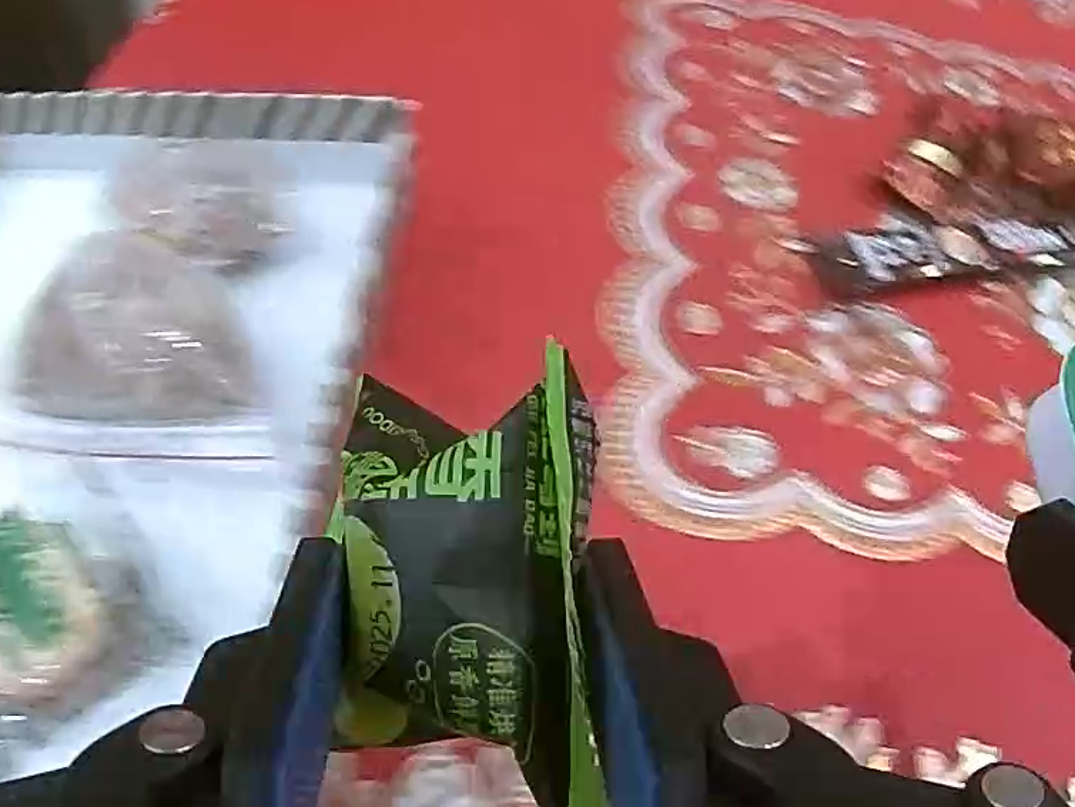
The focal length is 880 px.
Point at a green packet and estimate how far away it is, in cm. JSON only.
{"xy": [459, 531], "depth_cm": 10.3}
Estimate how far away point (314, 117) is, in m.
0.270
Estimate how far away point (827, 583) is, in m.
0.208
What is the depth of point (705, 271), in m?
0.273
